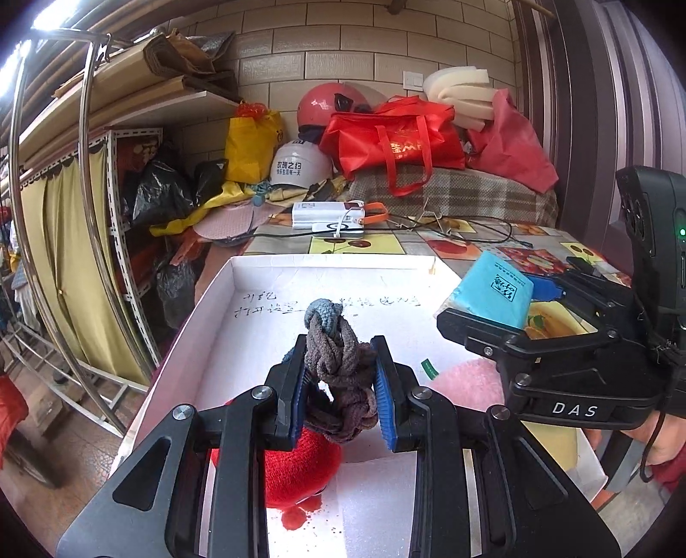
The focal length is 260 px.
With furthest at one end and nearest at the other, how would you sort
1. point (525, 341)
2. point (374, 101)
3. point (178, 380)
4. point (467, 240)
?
point (374, 101)
point (467, 240)
point (178, 380)
point (525, 341)

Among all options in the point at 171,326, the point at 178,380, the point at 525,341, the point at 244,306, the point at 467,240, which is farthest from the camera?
the point at 171,326

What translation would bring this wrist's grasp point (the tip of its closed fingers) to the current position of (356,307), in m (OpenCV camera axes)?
(0.018, -0.007, 0.146)

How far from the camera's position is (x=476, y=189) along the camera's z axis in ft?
2.25

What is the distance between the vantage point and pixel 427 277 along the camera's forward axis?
0.31 m

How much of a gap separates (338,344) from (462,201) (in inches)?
29.81

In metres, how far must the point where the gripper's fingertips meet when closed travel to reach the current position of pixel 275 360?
0.09

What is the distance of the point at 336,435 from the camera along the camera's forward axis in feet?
0.32

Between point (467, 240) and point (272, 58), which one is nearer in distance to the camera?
point (467, 240)

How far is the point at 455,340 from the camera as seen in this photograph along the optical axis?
0.429ft

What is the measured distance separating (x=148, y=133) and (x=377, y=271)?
0.98 m

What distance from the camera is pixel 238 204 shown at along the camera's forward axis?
2.475ft

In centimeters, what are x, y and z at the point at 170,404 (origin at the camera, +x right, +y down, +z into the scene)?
(-10.9, 7.9, 13.1)

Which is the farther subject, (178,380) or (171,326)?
(171,326)

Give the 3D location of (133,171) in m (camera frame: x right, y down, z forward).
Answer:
(-0.703, -0.373, 0.642)

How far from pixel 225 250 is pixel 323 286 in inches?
23.01

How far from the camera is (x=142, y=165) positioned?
0.67 m

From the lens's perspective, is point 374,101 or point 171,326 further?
point 171,326

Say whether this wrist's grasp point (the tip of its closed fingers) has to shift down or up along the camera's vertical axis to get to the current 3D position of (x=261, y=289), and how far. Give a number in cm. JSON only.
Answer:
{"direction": "up", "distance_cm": 2.6}

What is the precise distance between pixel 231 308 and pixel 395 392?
22.5 cm

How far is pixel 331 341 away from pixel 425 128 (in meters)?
0.70

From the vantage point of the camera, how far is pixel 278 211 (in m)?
0.71

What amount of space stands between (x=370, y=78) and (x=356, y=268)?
3.066 feet

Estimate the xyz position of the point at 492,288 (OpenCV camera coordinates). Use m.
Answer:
(0.094, 0.005, 0.143)

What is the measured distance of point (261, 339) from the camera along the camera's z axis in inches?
8.83

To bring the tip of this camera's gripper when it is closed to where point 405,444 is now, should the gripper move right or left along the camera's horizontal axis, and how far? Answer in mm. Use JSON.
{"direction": "right", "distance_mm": 19}

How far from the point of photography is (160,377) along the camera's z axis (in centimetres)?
12.9
